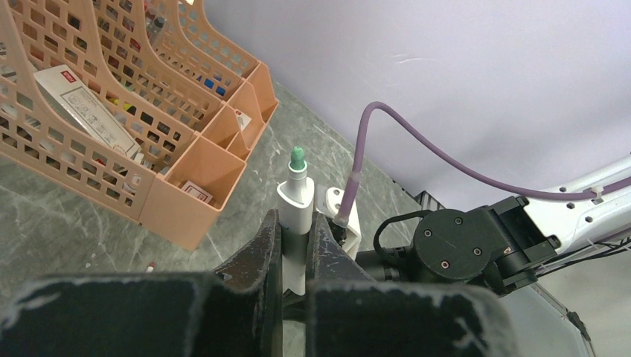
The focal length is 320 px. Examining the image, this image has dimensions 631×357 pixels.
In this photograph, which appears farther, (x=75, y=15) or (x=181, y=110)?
(x=181, y=110)

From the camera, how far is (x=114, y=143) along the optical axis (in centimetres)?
34.2

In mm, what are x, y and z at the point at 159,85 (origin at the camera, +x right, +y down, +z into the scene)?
(-206, -126, 424)

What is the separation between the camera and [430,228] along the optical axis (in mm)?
256

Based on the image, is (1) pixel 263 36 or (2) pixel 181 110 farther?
(1) pixel 263 36

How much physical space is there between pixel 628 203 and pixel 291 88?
65.1cm

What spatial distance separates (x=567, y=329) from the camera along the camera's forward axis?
775 millimetres

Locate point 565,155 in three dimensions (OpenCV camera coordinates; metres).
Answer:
(0.504, -0.051, 0.637)

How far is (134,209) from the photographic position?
340mm

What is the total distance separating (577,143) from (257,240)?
746 mm

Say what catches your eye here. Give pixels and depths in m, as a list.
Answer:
- peach lattice organiser (178, 201): 0.317 m
- green-tipped pen (299, 194): 0.104 m

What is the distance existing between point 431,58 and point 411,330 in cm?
70.1

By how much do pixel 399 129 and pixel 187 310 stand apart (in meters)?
0.745

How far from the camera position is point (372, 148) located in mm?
783

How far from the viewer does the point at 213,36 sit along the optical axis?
52.9 centimetres

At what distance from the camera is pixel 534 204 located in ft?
1.022

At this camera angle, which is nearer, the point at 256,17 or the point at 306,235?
the point at 306,235

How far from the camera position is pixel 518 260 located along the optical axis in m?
0.284
